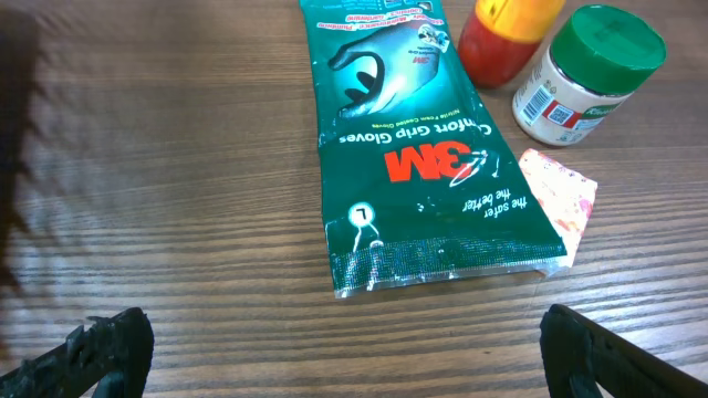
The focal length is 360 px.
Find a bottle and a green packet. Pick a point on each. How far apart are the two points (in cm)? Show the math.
Bottle: pixel (605, 53), depth ≈ 23.0 cm
Green packet: pixel (434, 217), depth ≈ 22.0 cm
Gap in the image plane ≈ 15.5 cm
Depth gap = 23.0 - 22.0 = 1.0 cm
Total distance = sqrt(gap in the image plane^2 + depth gap^2) = sqrt(15.5^2 + 1.0^2) = 15.5 cm
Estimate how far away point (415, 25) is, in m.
0.32
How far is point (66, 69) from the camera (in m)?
0.28
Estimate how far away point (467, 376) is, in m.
0.20
